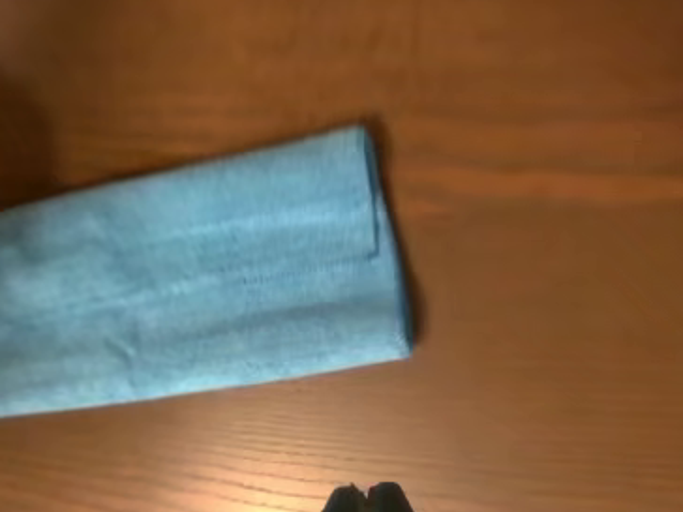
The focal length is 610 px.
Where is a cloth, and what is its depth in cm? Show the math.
Pixel: (199, 278)
Edges: (134, 179), (172, 393)
Size in pixels = sqrt((172 - 134)^2 + (393 - 179)^2) = 217 px
Actual size ≈ 12.4 cm
Depth = focal length * actual size / size in pixels = 610 * 12.4 / 217 = 34.9 cm
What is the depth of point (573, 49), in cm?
31.3
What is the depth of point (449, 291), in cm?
32.5
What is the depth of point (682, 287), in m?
0.302
